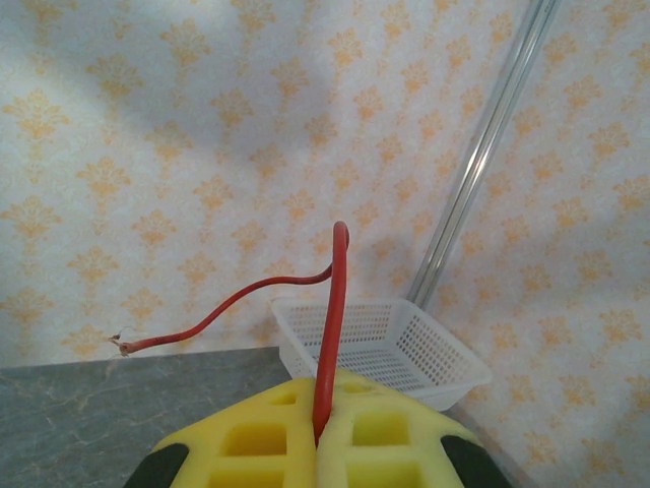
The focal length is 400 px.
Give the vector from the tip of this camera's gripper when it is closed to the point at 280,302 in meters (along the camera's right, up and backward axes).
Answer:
(-0.071, -0.068, -0.619)

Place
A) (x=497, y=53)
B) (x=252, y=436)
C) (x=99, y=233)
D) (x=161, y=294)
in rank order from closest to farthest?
(x=252, y=436) → (x=99, y=233) → (x=161, y=294) → (x=497, y=53)

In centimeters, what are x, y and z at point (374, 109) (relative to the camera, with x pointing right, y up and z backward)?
(8.7, 21.9, -64.3)

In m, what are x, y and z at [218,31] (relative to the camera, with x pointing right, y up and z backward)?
(-0.125, 0.264, -0.489)

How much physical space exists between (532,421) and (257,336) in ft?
1.647

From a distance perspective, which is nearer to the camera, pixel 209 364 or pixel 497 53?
pixel 209 364

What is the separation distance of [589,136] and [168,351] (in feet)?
2.507

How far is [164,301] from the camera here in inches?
24.19

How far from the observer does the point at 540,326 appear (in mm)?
678

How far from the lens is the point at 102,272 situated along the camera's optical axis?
0.550 metres

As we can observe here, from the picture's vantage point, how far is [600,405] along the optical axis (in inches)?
23.49

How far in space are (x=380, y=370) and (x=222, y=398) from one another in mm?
319

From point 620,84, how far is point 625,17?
0.101 meters

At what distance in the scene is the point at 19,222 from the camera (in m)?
0.476

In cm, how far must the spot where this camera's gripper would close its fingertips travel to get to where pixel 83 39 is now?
49.7

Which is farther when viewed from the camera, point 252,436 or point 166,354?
point 166,354

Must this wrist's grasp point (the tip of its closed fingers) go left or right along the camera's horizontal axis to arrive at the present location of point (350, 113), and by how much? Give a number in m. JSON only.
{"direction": "right", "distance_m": 0.047}

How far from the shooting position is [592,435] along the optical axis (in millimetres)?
603

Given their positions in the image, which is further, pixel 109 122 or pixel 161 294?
pixel 161 294

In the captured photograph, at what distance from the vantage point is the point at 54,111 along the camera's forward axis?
1.463 feet

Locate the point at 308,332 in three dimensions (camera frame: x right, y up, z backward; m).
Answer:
(-0.023, -0.169, -0.771)

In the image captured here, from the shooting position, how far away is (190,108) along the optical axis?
20.20 inches

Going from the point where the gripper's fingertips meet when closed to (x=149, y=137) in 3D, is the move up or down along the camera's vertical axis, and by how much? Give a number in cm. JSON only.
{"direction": "up", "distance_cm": 17.1}

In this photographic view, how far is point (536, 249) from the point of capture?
69.2 cm

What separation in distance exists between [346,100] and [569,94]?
1.244 ft

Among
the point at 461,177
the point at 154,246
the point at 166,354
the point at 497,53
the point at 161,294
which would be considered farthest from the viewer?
the point at 461,177

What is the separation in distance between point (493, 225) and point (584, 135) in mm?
209
